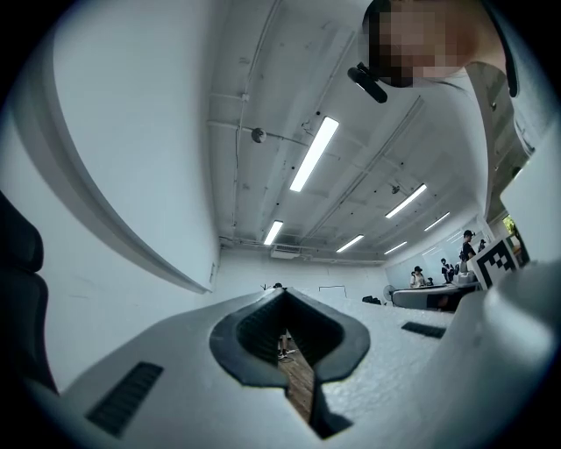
* **pixel [337, 110] camera distance:** 1.6 metres
* **range to pixel [248, 256]:** 4.8 metres
* **distance to pixel [243, 178] minus distance to pixel [186, 222]:** 1.0 metres
* **distance between pixel [243, 178] and pixel [375, 240]:** 6.7 metres
* **proximity winner pixel [222, 183] vs pixel [375, 240]:** pixel [222, 183]
* **pixel [233, 248] depth (from camera):** 4.8 metres
